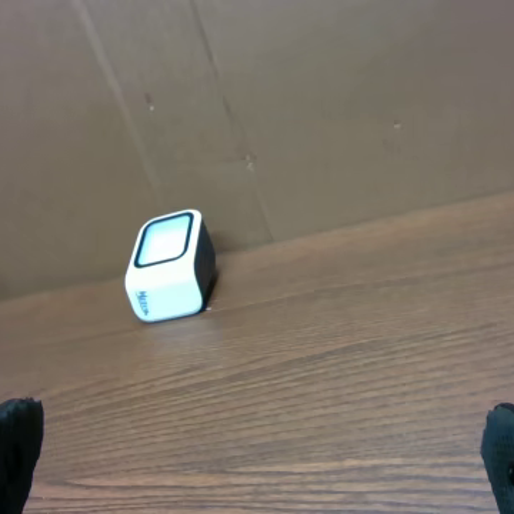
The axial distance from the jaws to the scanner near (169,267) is 40.3 cm.
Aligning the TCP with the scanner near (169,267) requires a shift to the left.
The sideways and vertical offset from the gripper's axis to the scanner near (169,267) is 11.1 cm left and 16.1 cm down.
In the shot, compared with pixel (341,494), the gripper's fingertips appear higher.
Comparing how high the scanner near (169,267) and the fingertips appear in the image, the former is higher.
